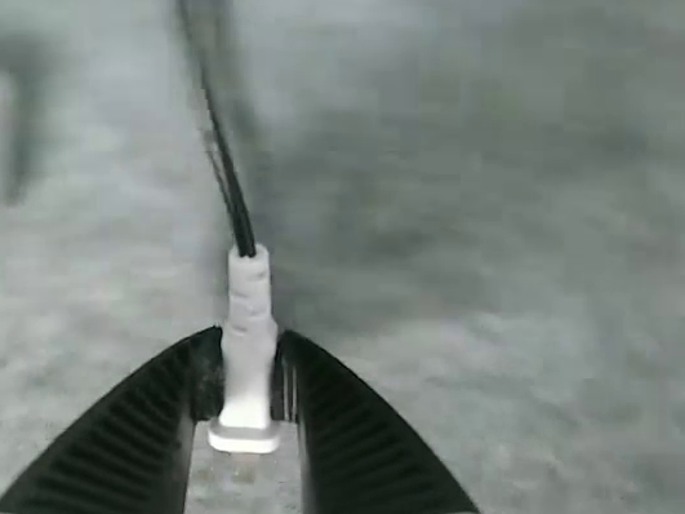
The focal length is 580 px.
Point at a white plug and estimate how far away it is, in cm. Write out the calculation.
Pixel: (244, 428)
Endpoints: (243, 257), (243, 452)
Size in pixels = 452 − 257 = 195 px
Physical size ≈ 4.0 cm
Depth = focal length × physical size / size in pixels = 580 × 4.0 / 195 = 11.9 cm
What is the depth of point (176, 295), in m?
0.12
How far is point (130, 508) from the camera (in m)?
0.08
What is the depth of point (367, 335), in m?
0.12
